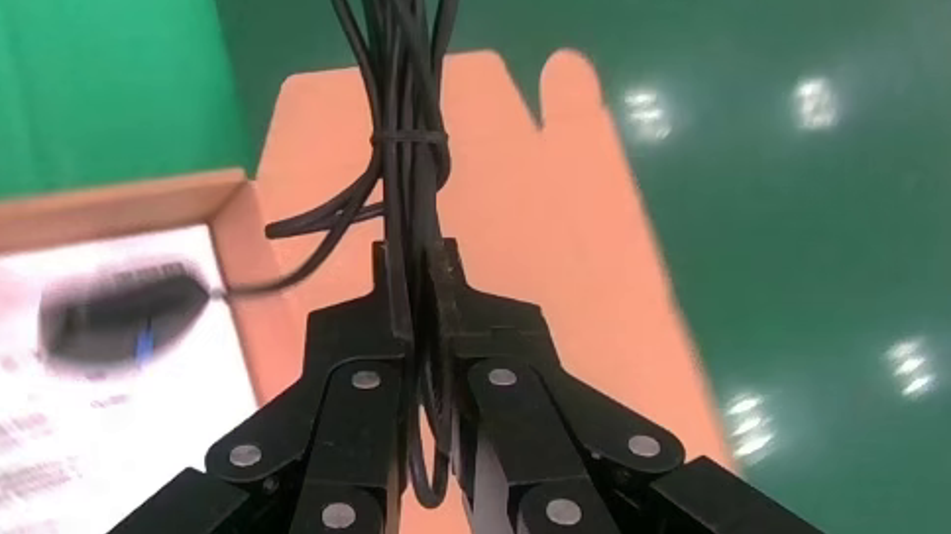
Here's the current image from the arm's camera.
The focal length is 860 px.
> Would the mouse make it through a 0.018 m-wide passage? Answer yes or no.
no
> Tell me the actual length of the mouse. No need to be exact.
around 0.07 m
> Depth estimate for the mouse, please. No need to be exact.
around 0.38 m
